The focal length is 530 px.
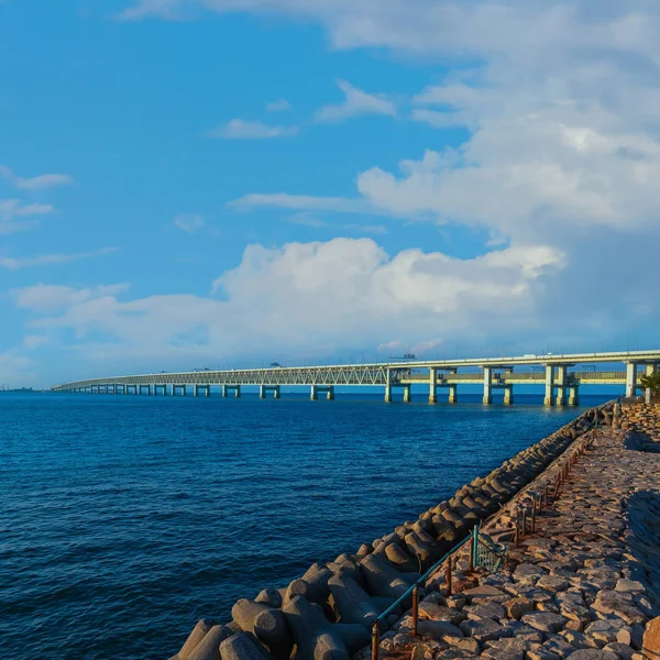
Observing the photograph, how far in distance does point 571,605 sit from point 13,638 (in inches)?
532

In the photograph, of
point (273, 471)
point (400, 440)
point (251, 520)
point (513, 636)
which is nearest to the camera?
point (513, 636)

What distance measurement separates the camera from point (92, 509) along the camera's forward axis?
85.2 feet

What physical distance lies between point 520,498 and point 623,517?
3940 mm

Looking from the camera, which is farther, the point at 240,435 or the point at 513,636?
the point at 240,435

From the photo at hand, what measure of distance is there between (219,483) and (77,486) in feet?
27.5

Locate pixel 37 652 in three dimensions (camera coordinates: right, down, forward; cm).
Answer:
(-714, 789, 1300)

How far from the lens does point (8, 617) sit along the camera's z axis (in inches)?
582

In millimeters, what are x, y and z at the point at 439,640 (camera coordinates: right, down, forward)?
(1924, 5463, 9352)

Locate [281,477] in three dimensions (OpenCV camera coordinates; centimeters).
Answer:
(-312, 944, 3394)

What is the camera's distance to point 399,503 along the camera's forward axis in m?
27.5

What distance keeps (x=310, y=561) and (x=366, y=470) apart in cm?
1870

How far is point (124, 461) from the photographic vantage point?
137 feet

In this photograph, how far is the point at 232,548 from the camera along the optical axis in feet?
65.9

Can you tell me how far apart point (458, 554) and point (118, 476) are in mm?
27331

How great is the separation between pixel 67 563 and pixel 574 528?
16796 millimetres

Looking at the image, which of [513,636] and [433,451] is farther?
[433,451]

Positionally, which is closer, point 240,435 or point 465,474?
point 465,474

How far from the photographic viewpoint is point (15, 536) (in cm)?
2183

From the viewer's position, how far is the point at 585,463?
27.7 metres

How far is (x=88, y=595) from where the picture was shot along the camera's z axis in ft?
52.6

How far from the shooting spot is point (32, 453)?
1852 inches

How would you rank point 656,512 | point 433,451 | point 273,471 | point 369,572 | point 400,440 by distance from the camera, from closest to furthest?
1. point 369,572
2. point 656,512
3. point 273,471
4. point 433,451
5. point 400,440
